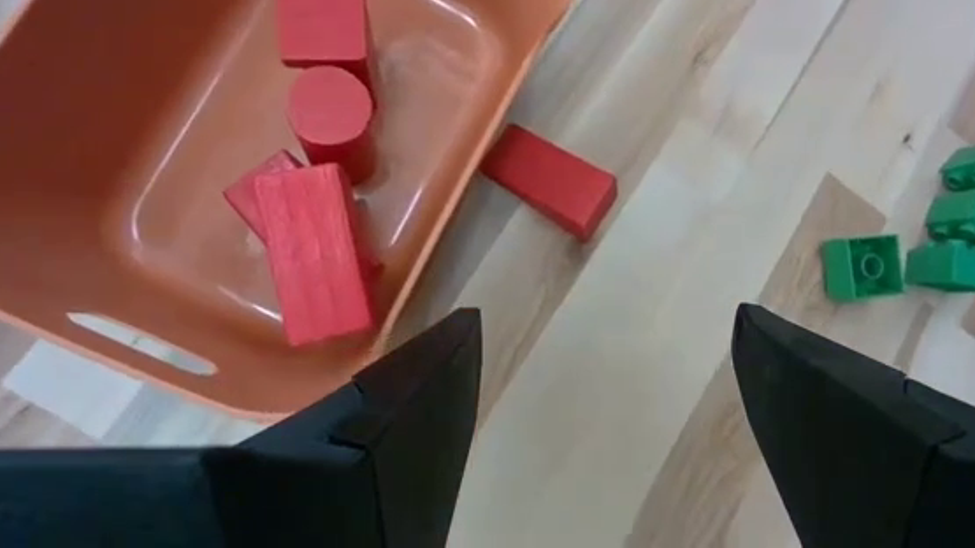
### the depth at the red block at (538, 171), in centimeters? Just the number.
27.2

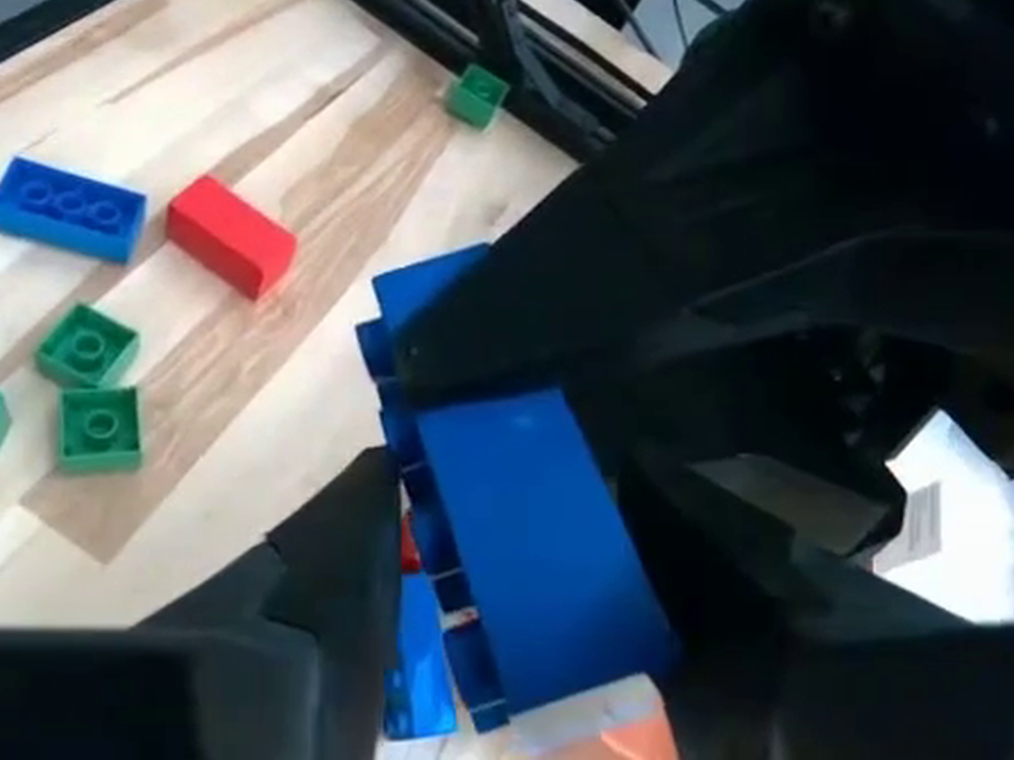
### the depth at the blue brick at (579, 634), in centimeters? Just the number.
7.8

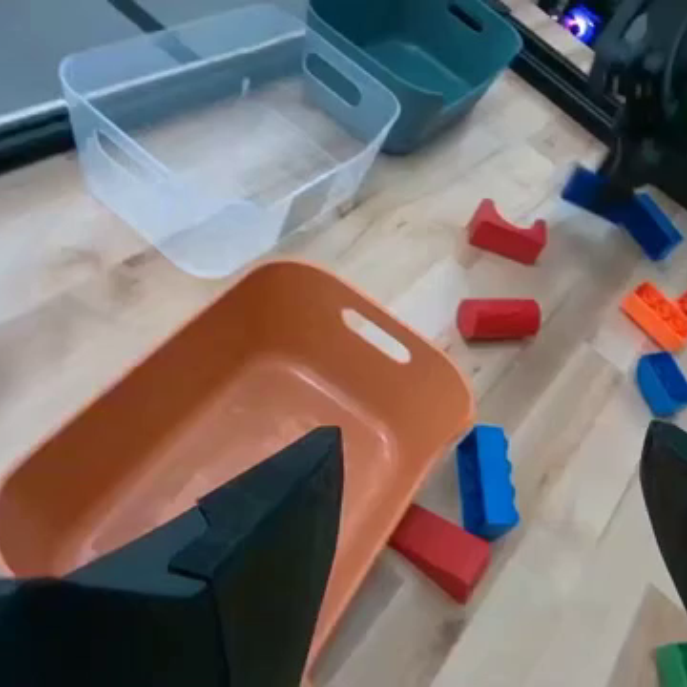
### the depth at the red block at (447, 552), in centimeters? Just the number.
35.1

